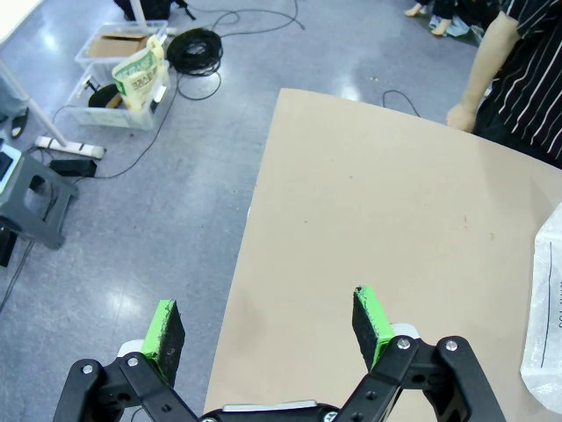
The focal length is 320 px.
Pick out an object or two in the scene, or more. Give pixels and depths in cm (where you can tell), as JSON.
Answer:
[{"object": "clear plastic bin", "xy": [97, 110]}, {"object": "green-and-white pouch", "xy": [140, 75], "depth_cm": 127.0}]

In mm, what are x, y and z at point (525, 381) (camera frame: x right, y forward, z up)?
(369, 351, -238)

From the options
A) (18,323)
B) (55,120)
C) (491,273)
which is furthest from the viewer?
(55,120)

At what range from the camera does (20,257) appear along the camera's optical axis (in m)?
1.308

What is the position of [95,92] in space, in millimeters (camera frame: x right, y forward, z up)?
(-1131, 1518, 792)

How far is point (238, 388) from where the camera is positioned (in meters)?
0.343

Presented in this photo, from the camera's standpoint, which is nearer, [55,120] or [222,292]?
[222,292]

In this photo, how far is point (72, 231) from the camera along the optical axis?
1.369 metres

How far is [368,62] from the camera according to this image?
5.776ft

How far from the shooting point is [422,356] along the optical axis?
90 millimetres

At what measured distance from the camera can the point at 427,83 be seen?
1.726 metres

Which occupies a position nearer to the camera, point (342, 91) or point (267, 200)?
point (267, 200)

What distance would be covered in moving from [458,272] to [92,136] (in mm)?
1883

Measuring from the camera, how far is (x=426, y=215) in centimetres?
43.6

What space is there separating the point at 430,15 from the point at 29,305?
3.402 meters

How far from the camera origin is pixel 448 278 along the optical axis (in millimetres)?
405

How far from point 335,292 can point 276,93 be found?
1507 mm

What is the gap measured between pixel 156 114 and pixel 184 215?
25.82 inches
